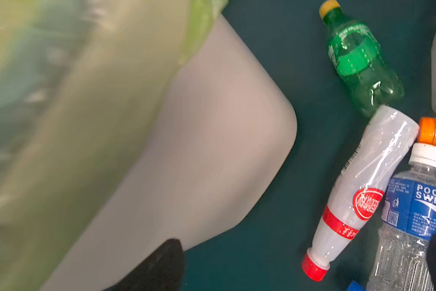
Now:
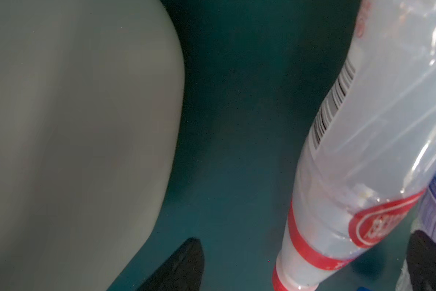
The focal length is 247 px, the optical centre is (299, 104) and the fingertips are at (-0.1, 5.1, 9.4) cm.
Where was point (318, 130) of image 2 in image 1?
[346, 165]
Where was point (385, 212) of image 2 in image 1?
[365, 192]
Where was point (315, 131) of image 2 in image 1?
[345, 166]
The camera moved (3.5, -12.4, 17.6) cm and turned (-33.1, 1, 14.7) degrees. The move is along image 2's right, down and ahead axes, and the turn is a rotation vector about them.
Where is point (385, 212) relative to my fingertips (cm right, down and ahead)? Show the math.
In image 1: (365, 192)
Lens distortion: small
Corrected for the turn = (365, 192) rotated by (33.1, -1, -14.7) degrees = (361, 27)
Disparity in y = 27 - 212 = -185 px
Pixels from centre = 27 - 104 = -77 px
Depth = (focal length * move down - pixels from centre * move ahead) / disparity = (247 * (-12.4) - (-77) * 17.6) / (-185) = (-3062.8 - (-1355.2)) / (-185) = -1707.6 / (-185) = 9.2 cm
Right of the camera: about 3.2 cm
Down from the camera: about 3.7 cm
From the fingertips = (right, down, depth) - fingertips = (3.2, 3.7, 9.2) - (-0.1, 5.1, 9.4) = (3.3, -1.4, -0.2) cm
Between the fingers? maybe
